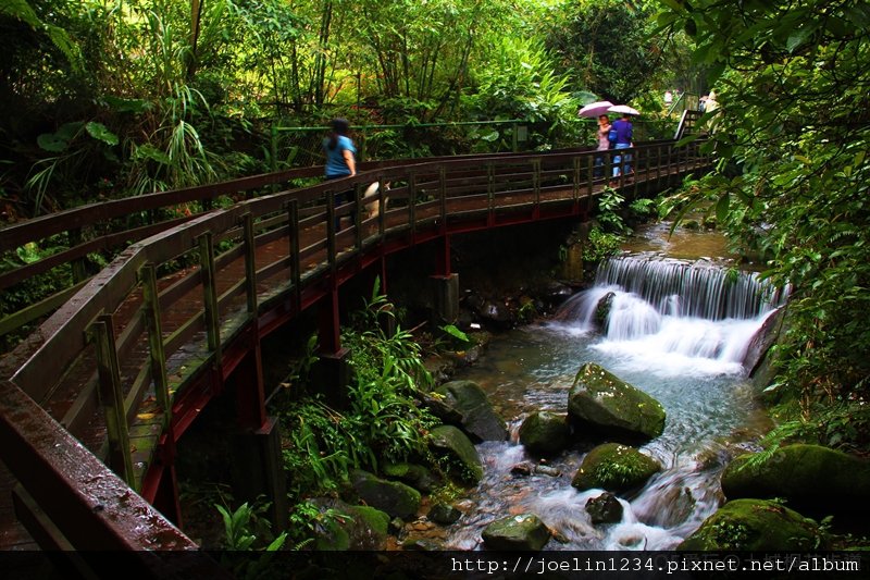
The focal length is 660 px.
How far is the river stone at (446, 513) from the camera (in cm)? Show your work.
Edge pixels: (427, 513), (461, 513)
True size ≈ 35.0 cm
Size in the image = 461 - 427 = 34 px
Distance = focal length × true size / size in the image = 660 × 35.0 / 34 = 679.4 cm
